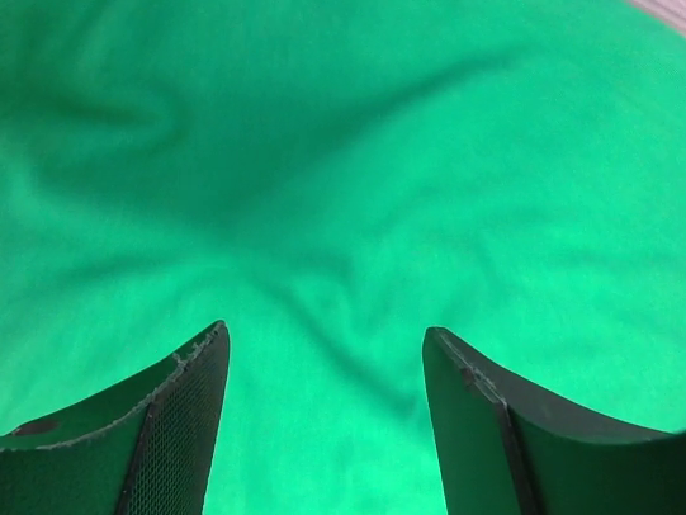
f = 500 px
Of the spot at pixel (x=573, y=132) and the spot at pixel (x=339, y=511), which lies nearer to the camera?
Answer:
the spot at pixel (x=573, y=132)
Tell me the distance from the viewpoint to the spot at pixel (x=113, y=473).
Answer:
2.7 in
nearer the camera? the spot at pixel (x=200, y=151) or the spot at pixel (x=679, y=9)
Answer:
the spot at pixel (x=200, y=151)
